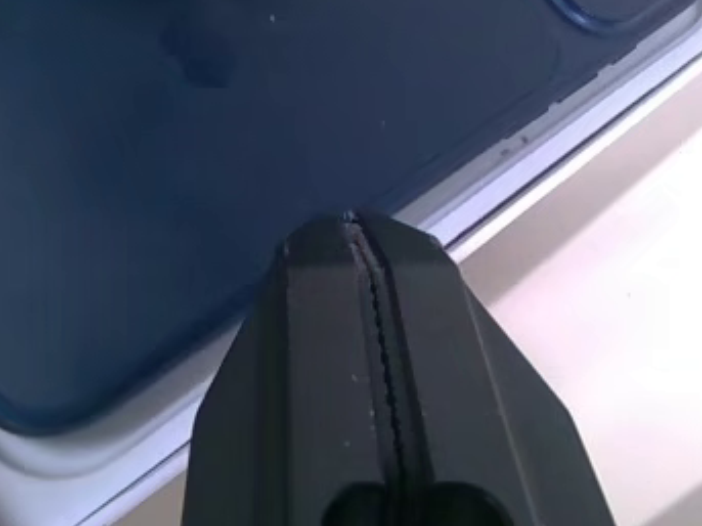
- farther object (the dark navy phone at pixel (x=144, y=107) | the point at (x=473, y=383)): The dark navy phone at pixel (x=144, y=107).
